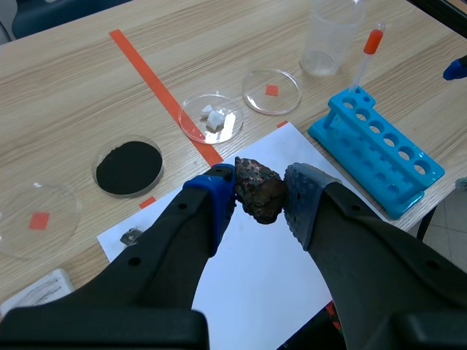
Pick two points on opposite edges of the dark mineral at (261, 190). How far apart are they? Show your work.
Physical size: about 2.5 cm
Edge pixels: (234, 190), (286, 191)
Size in the image = sqrt((286 - 234)^2 + (191 - 190)^2) = 52 px
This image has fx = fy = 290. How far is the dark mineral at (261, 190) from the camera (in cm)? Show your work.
Depth = focal length * physical size / size in the image = 290 * 2.5 / 52 = 13.9 cm
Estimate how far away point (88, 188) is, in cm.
35.4
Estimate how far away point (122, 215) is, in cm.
34.0
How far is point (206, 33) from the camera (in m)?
0.50
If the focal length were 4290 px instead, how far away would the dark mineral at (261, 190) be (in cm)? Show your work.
Depth = focal length * physical size / size in the image = 4290 * 2.5 / 52 = 206.2 cm
